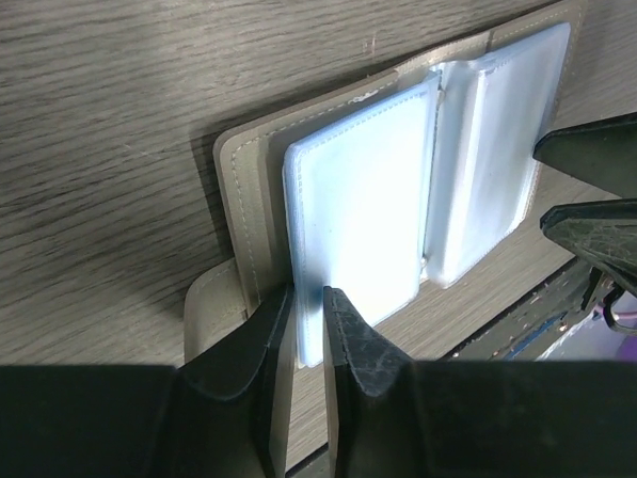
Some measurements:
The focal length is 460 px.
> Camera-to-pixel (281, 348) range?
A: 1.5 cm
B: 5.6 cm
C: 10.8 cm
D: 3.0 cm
C
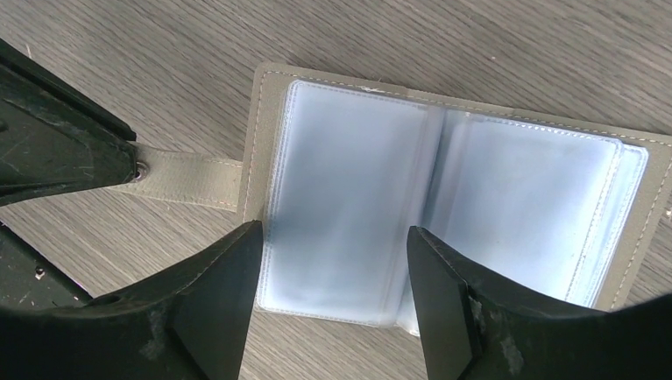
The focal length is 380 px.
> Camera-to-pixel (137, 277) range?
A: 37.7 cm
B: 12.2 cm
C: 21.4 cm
C
